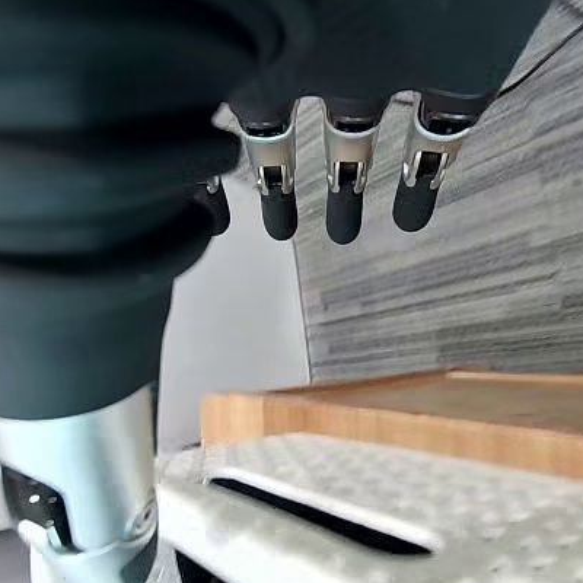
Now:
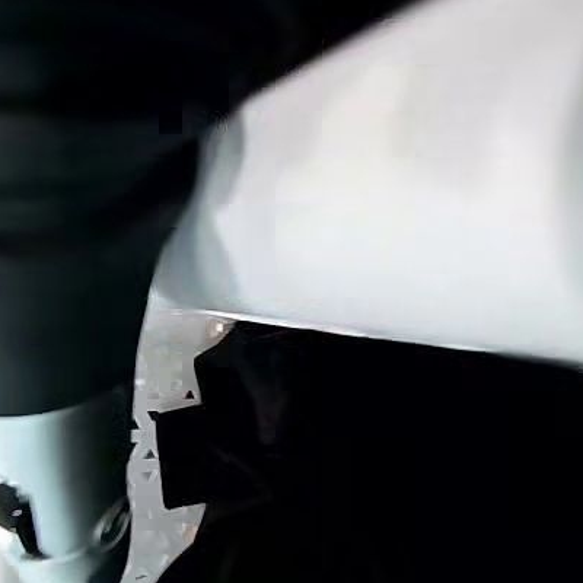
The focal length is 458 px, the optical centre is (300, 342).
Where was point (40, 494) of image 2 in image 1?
on the gripper
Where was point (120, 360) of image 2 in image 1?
on the gripper
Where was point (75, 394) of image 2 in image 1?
on the gripper
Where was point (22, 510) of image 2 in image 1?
on the gripper
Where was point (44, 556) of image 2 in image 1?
on the gripper
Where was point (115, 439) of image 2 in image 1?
on the gripper
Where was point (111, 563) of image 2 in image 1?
on the gripper
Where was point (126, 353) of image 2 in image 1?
on the gripper
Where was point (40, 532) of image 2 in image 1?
on the gripper
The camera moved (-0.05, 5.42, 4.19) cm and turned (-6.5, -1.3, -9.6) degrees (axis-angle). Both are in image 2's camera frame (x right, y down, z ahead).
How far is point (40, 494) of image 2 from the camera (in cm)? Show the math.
Same point in image 1: it moves with the camera, so can't triangulate
Depth ≈ 6.4 cm
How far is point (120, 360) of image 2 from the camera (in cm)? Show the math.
Same point in image 1: it moves with the camera, so can't triangulate
Depth ≈ 5.9 cm
